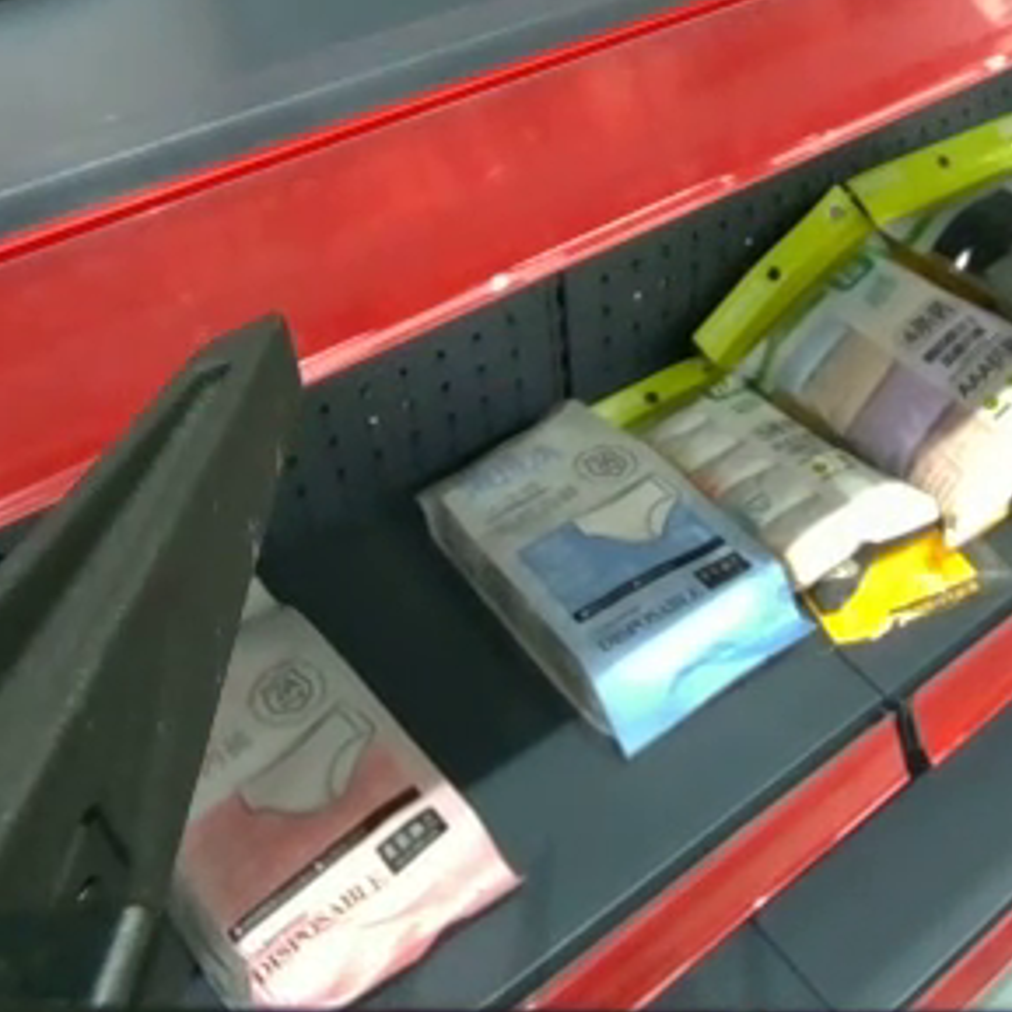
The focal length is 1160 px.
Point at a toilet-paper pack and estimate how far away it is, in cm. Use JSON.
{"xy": [628, 576], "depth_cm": 60.6}
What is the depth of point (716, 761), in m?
0.579
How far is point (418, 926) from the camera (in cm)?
50.1
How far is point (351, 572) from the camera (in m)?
0.673
